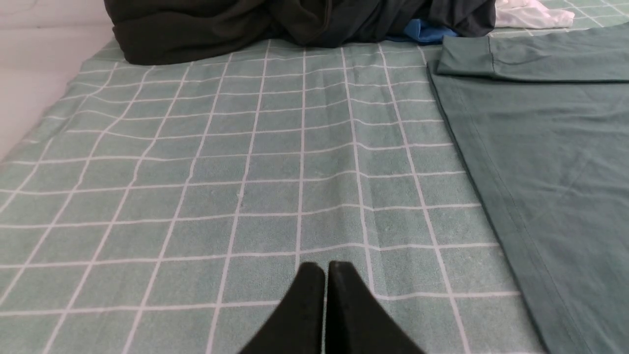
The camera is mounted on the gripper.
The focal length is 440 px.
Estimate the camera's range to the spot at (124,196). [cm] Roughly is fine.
36
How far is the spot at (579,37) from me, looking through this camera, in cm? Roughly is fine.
55
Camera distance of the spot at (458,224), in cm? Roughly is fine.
31
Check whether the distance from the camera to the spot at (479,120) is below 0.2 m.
no
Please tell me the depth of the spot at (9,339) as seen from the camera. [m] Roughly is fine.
0.26
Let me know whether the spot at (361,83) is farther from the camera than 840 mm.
no
